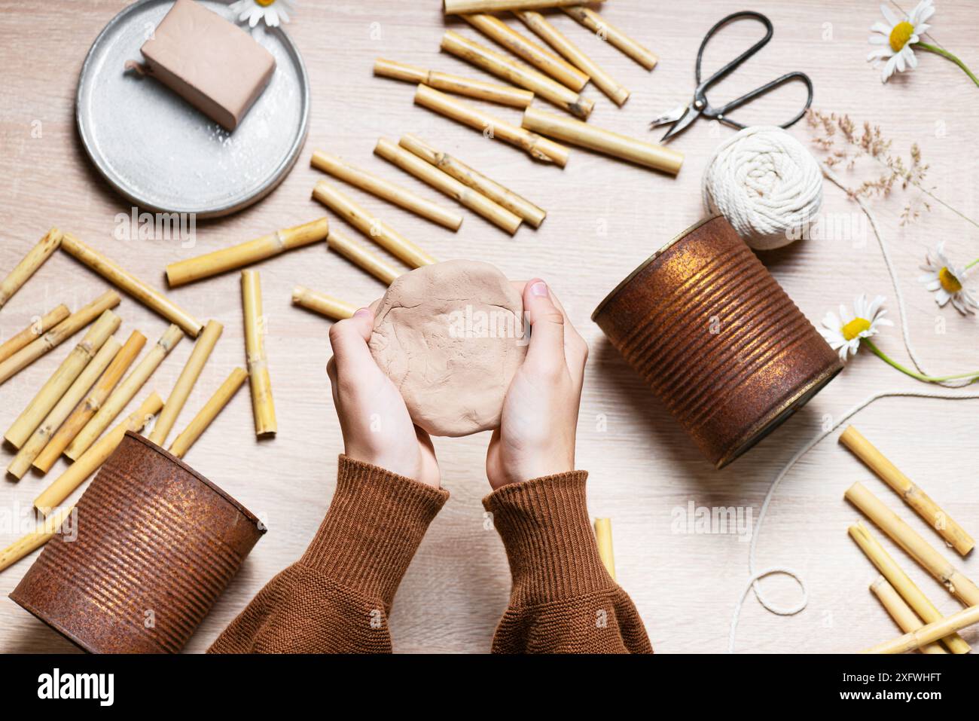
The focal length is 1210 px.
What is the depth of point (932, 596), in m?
0.756
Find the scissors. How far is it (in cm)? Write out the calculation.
Location: (702, 87)
Edges: (649, 126), (770, 38)
Span in the image = sqrt((770 - 649)**2 + (126 - 38)**2) = 150 px
Real span ~ 9.7 cm
Distance = focal length * real span / span in the image = 1210 * 9.7 / 150 = 78.2 cm
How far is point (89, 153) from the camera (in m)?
0.755
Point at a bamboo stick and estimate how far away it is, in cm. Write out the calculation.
Location: (245, 253)
Edges: (166, 278), (329, 225)
Span in the image = sqrt((329 - 166)**2 + (278 - 225)**2) = 171 px
Real span ~ 10.7 cm
Distance = focal length * real span / span in the image = 1210 * 10.7 / 171 = 75.7 cm
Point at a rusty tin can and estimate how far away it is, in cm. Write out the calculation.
Location: (717, 339)
Edges: (648, 258), (783, 420)
Span in the image = sqrt((783 - 648)**2 + (420 - 258)**2) = 211 px
Real span ~ 12.1 cm
Distance = focal length * real span / span in the image = 1210 * 12.1 / 211 = 69.4 cm
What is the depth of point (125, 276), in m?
0.756
